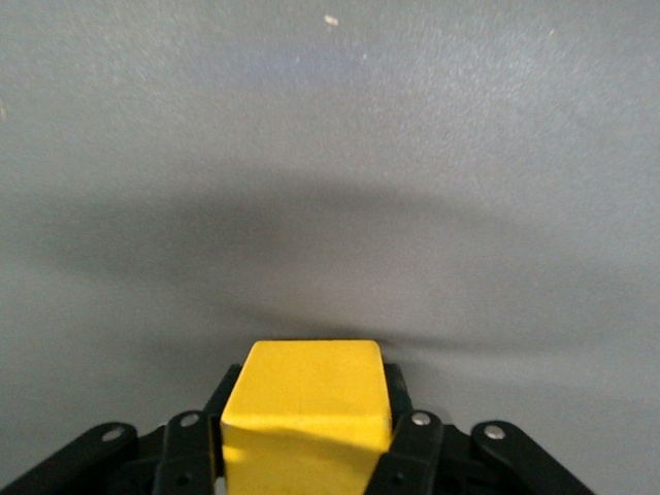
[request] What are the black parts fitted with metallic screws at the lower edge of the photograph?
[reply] Gripper fingers
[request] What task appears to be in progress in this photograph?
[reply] The gripper appears to be holding or grasping a yellow block over a plain grey surface.
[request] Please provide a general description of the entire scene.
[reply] A yellow block-shaped object sits between the black fingers of a gripper at the bottom of the view. Behind it is a plain grey surface with soft shadows and a few small pale specks.
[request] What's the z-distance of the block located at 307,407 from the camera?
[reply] approximately 11 cm
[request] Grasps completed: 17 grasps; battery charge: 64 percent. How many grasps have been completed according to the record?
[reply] According to the record, 17 grasps have been completed.
